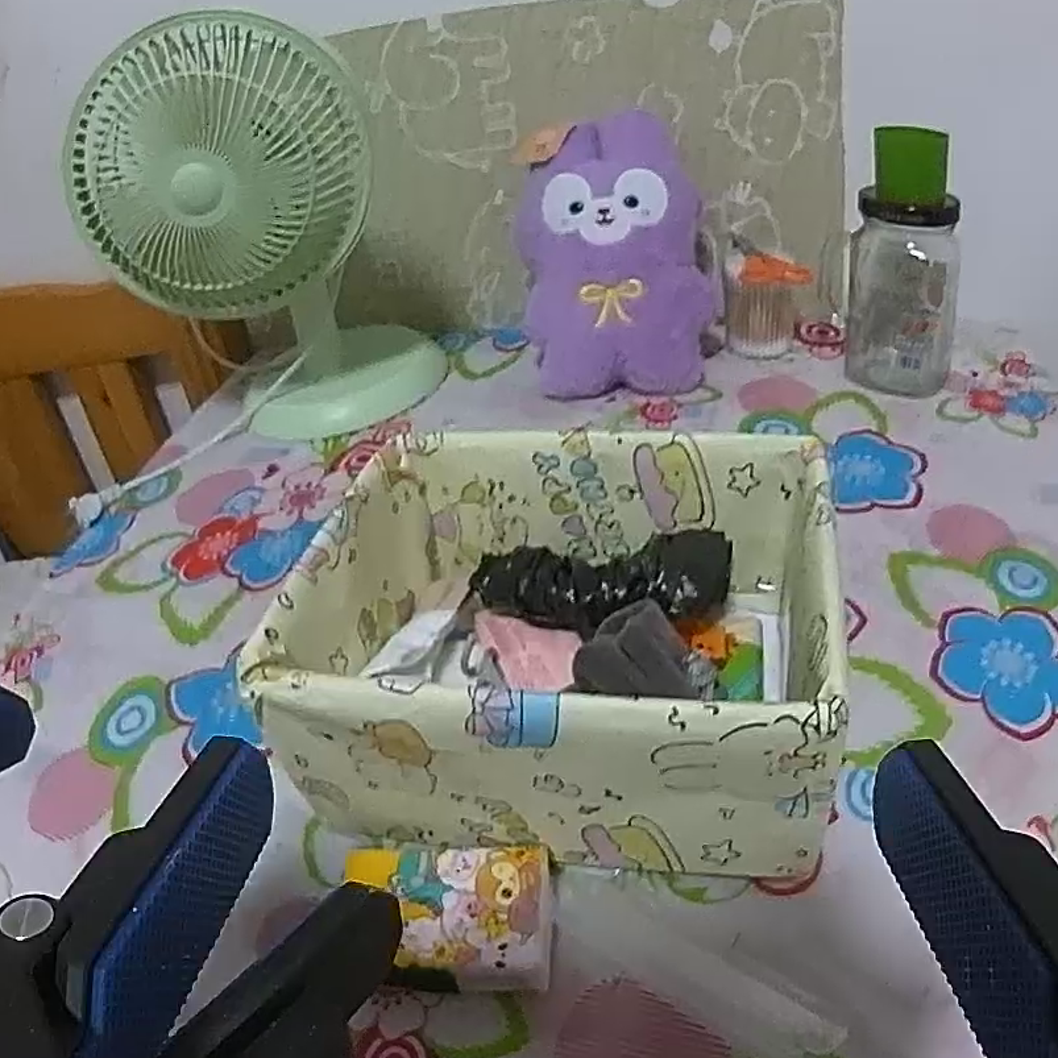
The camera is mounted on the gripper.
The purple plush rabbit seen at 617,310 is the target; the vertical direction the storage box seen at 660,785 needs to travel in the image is up.
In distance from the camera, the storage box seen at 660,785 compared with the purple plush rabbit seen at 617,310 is closer.
